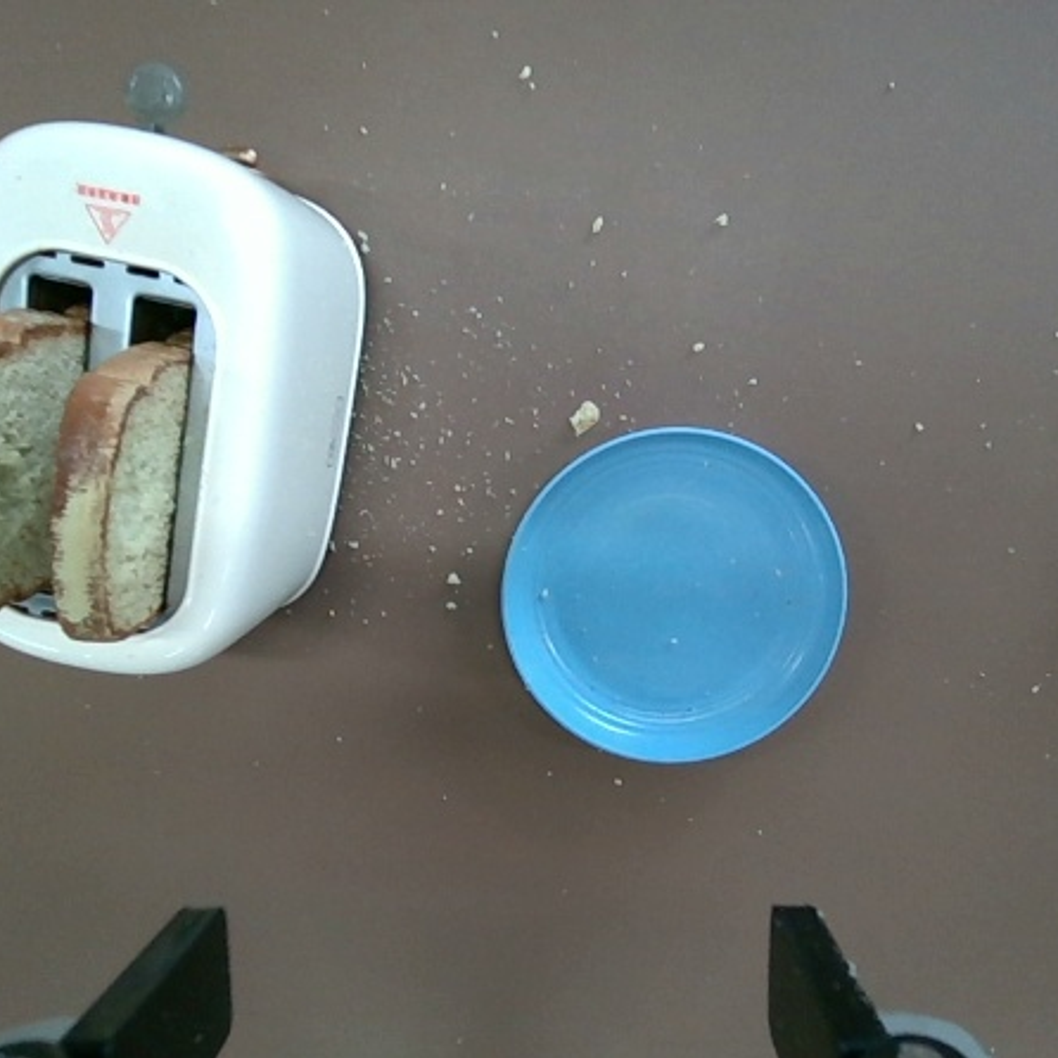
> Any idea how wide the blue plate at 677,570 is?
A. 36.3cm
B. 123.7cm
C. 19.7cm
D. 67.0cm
C
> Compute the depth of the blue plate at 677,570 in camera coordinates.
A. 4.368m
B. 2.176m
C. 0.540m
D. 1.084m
C
